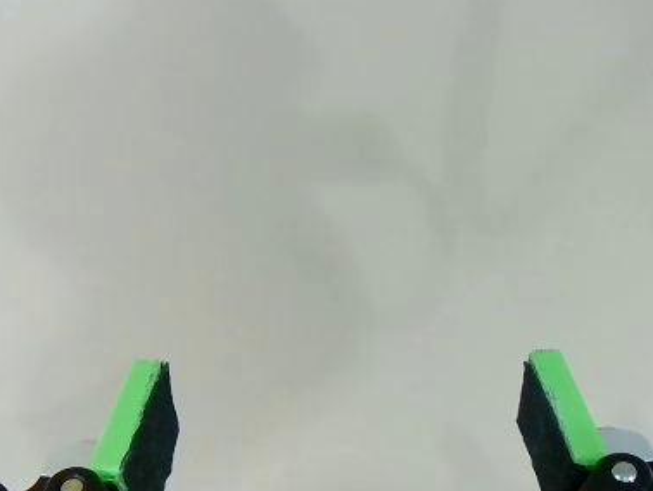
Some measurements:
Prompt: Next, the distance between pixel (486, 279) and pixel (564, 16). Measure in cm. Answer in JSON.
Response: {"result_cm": 14.0}

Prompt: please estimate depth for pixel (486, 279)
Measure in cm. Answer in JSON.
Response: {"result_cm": 30.7}

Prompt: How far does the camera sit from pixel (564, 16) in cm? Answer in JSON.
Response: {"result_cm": 28.8}

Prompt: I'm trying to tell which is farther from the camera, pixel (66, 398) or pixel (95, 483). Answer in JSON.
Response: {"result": "pixel (66, 398)"}

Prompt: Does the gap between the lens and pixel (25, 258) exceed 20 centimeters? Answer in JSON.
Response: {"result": true}

